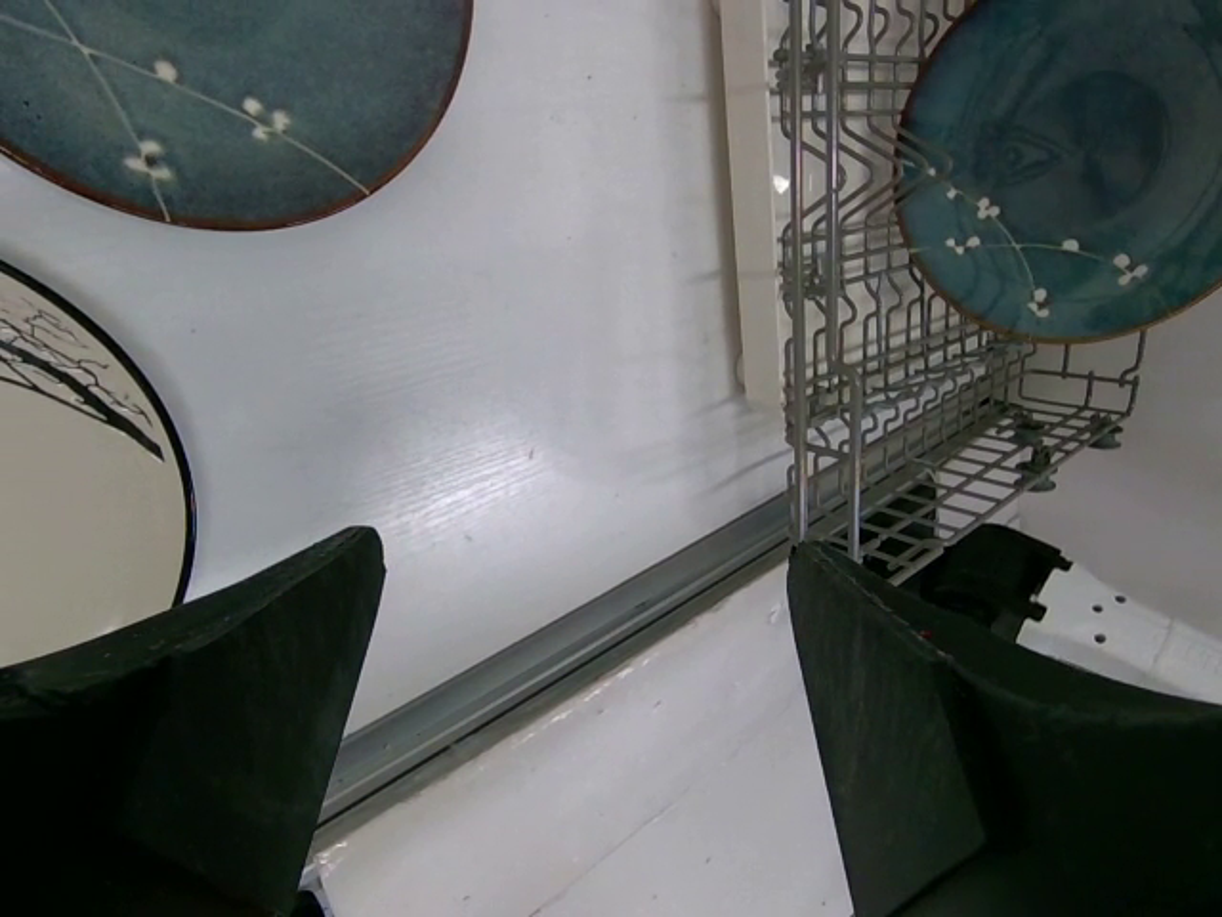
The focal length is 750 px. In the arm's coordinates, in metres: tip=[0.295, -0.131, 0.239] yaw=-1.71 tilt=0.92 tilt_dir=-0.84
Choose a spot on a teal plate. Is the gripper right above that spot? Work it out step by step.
Teal plate: pixel (1062, 123)
Spot straight below the gripper: (255, 408)
Gap right in the picture ≈ 0.400 m
Gap up in the picture ≈ 0.144 m
Picture right, in the arm's axes = (cos(yaw), sin(yaw)) = (cos(-1.71), sin(-1.71)) = (-0.139, -0.990)
Picture up, in the arm's axes = (-sin(yaw), cos(yaw)) = (0.990, -0.139)
Move = gap right · picture right + gap up · picture up = 0.400 · (-0.139, -0.990) + 0.144 · (0.990, -0.139) = (0.087, -0.416) m
Target = tip + move = (0.295, -0.131) + (0.087, -0.416) = (0.382, -0.547) m
Distance to move = √(0.087² + (-0.416)²) = 0.425 m
Lined up (within 0.02 m)? 0.425 ≥ 0.02, so no
